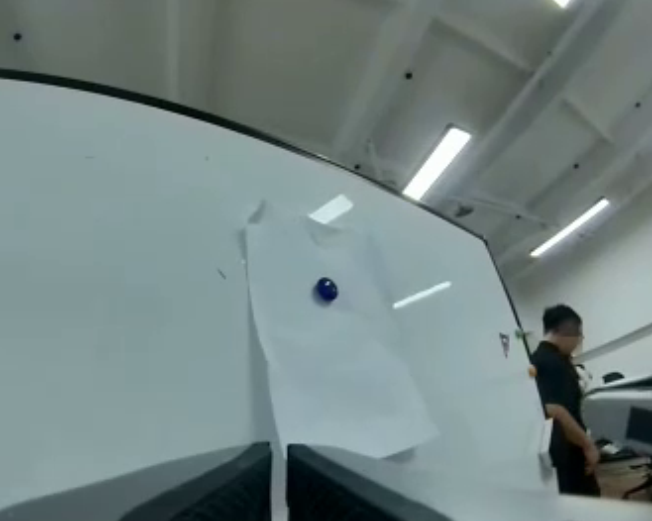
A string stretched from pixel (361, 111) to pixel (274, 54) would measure 3.1 feet.
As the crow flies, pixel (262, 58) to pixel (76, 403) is 9.4 feet.
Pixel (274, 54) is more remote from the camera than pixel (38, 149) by 6.8 feet.
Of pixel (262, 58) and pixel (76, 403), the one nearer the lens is pixel (76, 403).
